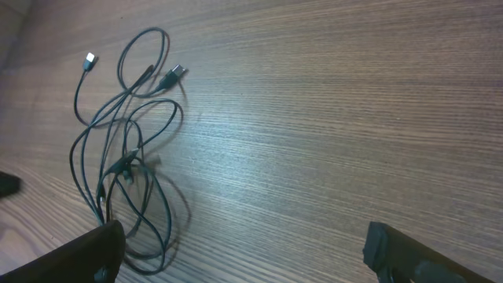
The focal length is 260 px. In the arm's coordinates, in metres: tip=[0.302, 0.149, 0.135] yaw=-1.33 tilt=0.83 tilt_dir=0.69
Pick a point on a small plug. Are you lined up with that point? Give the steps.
Small plug: pixel (170, 79)
Going straight down, the gripper lands at: (321, 226)
Gap right in the picture ≈ -0.191 m
Gap up in the picture ≈ 0.190 m
Picture right, in the arm's axes = (cos(yaw), sin(yaw)) = (cos(-1.33), sin(-1.33)) = (0.238, -0.971)
Picture up, in the arm's axes = (-sin(yaw), cos(yaw)) = (0.971, 0.238)
Move = gap right × picture right + gap up × picture up = -0.191 × (0.238, -0.971) + 0.190 × (0.971, 0.238) = (0.139, 0.231) m
Goal = tip + move = (0.302, 0.149) + (0.139, 0.231) = (0.441, 0.380) m
Distance to move = √(0.139² + 0.231²) = 0.270 m
Lined up (within 0.02 m)? 0.270 ≥ 0.02, so no
